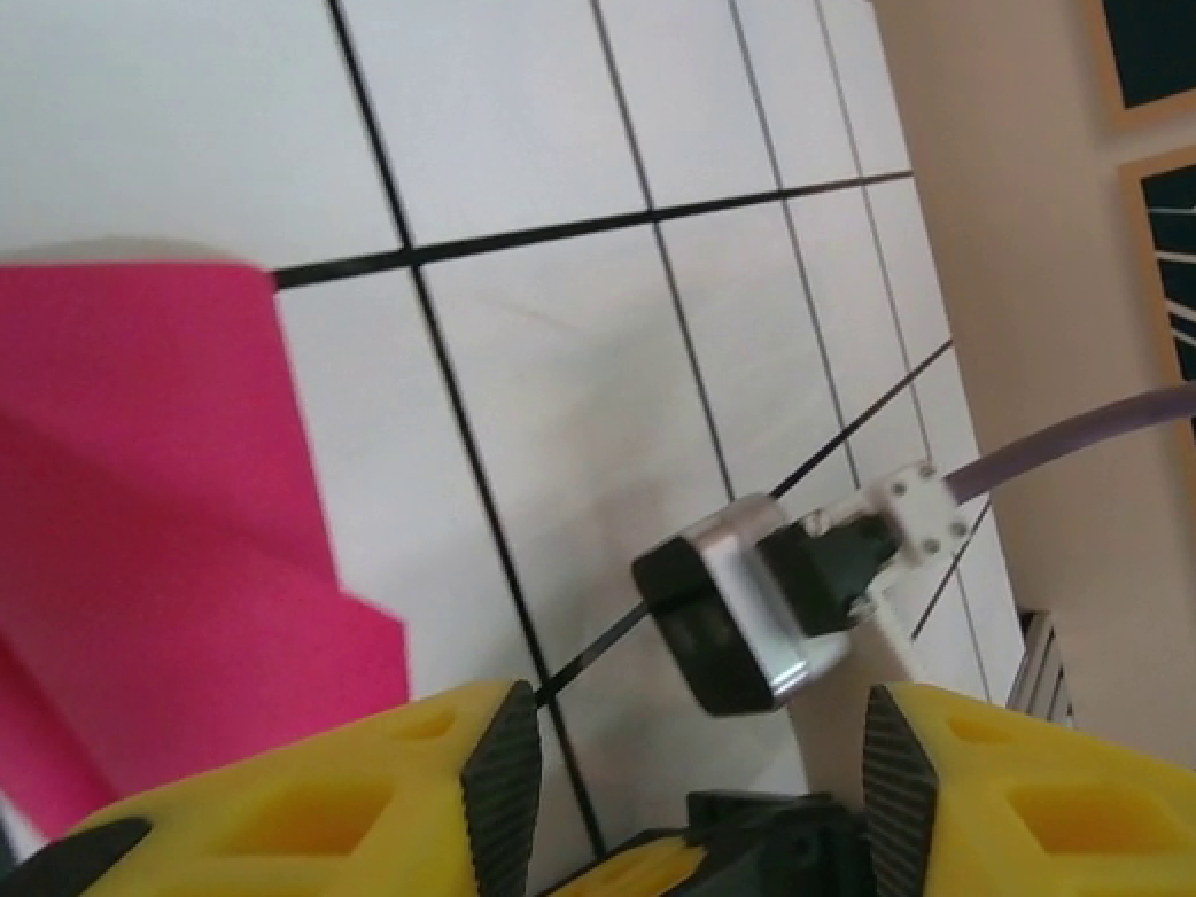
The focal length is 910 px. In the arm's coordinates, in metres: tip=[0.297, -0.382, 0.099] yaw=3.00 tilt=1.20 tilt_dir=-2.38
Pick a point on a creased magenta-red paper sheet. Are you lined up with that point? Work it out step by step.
Creased magenta-red paper sheet: pixel (159, 629)
Spot straight below the gripper: (203, 724)
Gap right in the picture: about -0.009 m
Gap up in the picture: about 0.014 m
Picture right, in the arm's axes = (cos(yaw), sin(yaw)) = (cos(3.00), sin(3.00)) = (-0.990, 0.141)
Picture up, in the arm's axes = (-sin(yaw), cos(yaw)) = (-0.141, -0.990)
Move = gap right * picture right + gap up * picture up = -0.009 * (-0.990, 0.141) + 0.014 * (-0.141, -0.990) = (0.007, -0.015) m
Target = tip + move = (0.297, -0.382) + (0.007, -0.015) = (0.304, -0.397) m
Length of the move = sqrt(0.007^2 + (-0.015)^2) = 0.017 m
Lined up (within 0.02 m)? 0.017 < 0.02, so yes
